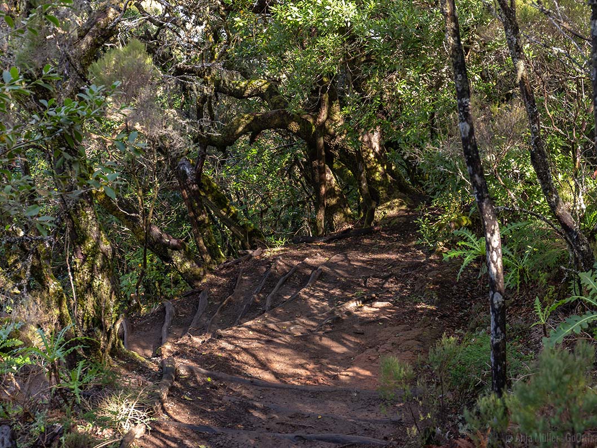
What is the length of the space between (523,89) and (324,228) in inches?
379

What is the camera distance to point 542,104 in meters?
8.28

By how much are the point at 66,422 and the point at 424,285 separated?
20.9 feet

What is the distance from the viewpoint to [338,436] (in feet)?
18.0

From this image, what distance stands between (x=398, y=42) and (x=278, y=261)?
218 inches

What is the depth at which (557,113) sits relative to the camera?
778cm

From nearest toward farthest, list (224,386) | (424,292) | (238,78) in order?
(224,386), (424,292), (238,78)

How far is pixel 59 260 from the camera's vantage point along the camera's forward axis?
1485 centimetres

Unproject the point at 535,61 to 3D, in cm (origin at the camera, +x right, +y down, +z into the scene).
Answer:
(353, -241, 782)

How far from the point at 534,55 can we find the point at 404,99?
9.53ft

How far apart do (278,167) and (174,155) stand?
4481 millimetres

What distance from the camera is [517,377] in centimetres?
509

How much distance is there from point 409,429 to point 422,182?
36.5 feet

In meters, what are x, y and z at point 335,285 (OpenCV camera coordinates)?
(0.77, 1.28, 10.93)

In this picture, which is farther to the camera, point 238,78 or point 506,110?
point 238,78

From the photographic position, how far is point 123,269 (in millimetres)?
16865

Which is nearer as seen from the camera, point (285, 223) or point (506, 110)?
point (506, 110)

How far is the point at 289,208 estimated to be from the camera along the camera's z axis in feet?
60.3

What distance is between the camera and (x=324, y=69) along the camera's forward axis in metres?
11.1

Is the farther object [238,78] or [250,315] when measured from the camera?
[238,78]

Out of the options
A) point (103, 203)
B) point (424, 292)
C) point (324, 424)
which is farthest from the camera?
point (103, 203)

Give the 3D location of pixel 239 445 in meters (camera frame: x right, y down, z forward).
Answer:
(-0.62, 2.34, 5.52)

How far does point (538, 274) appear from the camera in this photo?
24.5ft
